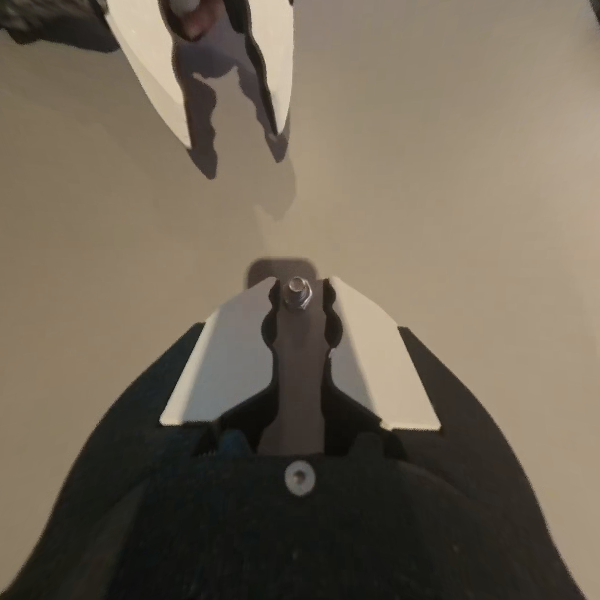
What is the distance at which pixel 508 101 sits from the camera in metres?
0.208

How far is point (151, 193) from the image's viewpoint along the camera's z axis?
0.631 ft

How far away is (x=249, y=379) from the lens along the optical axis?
2.87 inches

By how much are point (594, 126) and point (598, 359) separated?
0.185m

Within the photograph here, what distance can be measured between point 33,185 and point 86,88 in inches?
3.63

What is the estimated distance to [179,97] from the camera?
0.429 ft

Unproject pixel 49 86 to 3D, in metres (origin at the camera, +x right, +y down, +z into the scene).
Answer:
(-0.204, -0.174, 0.212)

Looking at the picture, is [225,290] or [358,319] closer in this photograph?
[358,319]

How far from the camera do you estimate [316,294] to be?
17.7 centimetres

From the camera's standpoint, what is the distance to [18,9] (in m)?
0.198

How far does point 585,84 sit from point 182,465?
0.370 m

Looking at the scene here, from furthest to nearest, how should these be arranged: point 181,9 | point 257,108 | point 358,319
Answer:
point 257,108 > point 181,9 > point 358,319

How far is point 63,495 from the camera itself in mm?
50

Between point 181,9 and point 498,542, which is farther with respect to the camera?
point 181,9

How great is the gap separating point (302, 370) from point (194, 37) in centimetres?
24.4

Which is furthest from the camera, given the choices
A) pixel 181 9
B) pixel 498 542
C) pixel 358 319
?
pixel 181 9

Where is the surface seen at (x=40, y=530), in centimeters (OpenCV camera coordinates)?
(-14.8, 13.2, 14.9)

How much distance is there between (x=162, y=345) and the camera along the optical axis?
0.558 ft

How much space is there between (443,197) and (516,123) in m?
0.092

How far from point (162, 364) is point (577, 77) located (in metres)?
0.366

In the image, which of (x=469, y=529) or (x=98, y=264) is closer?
(x=469, y=529)

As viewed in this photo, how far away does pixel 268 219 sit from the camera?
0.188m

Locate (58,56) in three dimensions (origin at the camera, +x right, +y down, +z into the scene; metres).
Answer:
(-0.202, -0.204, 0.218)
